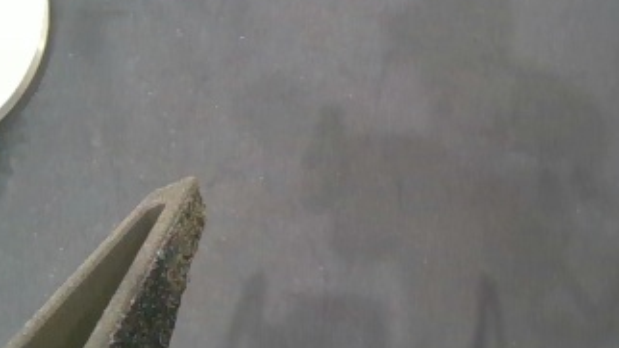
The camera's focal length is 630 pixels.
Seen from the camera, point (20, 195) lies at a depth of 28.9 centimeters.
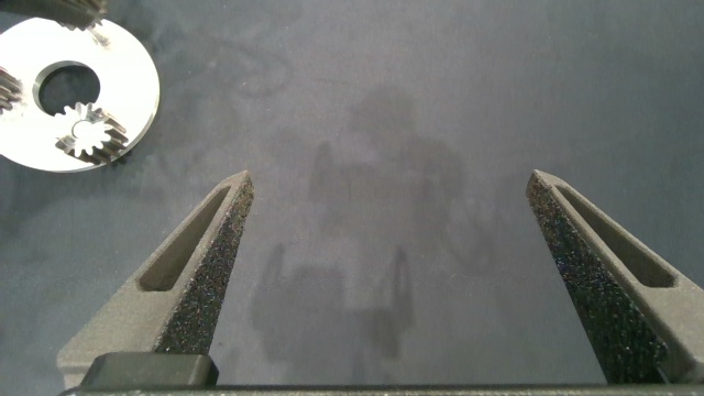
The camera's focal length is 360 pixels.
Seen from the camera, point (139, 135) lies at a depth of 28.9 centimeters.
